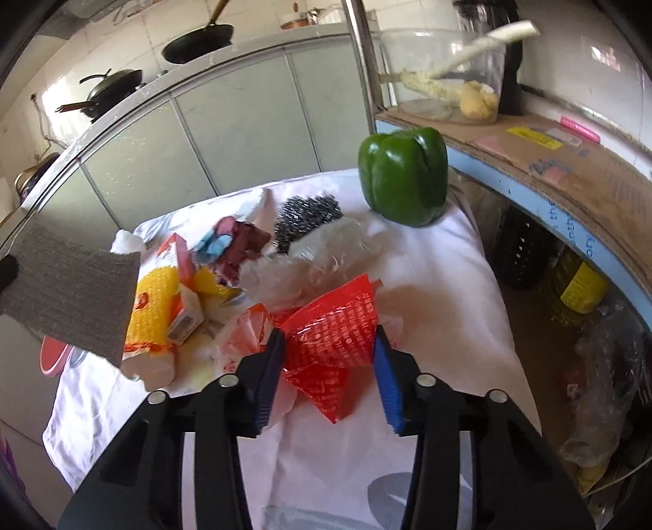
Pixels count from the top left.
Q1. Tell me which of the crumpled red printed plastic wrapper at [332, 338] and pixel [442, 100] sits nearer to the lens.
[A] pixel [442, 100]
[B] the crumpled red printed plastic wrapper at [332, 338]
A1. [B]

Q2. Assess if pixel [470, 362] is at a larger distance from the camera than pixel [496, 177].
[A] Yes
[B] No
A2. [B]

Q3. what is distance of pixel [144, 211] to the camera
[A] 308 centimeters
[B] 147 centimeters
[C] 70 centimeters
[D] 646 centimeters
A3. [C]

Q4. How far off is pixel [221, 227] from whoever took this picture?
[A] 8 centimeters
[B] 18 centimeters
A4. [B]

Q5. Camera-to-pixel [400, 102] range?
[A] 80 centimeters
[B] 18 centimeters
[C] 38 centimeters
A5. [C]

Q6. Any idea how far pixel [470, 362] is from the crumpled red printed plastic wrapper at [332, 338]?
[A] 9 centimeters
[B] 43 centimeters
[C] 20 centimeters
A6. [A]

